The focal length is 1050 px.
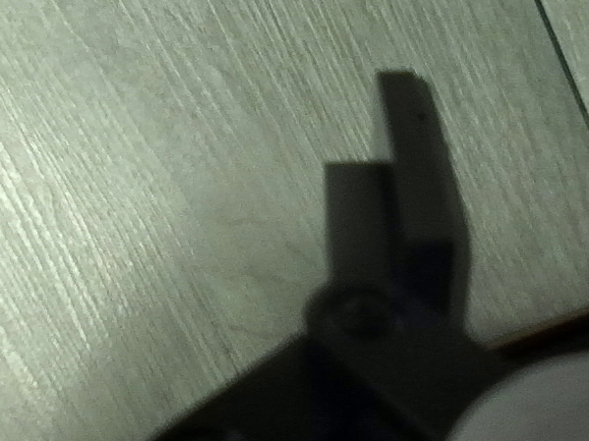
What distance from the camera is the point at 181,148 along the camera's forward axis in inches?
16.64

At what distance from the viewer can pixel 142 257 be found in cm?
44.8

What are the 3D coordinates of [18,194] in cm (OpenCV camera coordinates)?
(-11.3, -1.1, 43.8)

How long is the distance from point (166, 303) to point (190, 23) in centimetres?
12.6

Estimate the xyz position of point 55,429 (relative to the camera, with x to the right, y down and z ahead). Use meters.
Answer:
(-0.108, 0.094, 0.494)

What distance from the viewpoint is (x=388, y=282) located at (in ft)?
0.375

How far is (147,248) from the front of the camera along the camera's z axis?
1.463ft

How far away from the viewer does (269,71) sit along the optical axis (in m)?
0.405

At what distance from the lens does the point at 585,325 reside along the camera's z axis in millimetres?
446

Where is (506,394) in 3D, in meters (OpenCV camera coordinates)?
(0.017, 0.013, 0.084)

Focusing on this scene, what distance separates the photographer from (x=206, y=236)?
1.447 feet

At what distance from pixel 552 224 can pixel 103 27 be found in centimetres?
19.4

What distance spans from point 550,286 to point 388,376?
352mm

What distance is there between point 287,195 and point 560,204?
10.9 cm

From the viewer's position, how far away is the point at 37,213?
1.447ft

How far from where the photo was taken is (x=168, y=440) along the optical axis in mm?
103

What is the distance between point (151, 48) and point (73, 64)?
1.26 inches
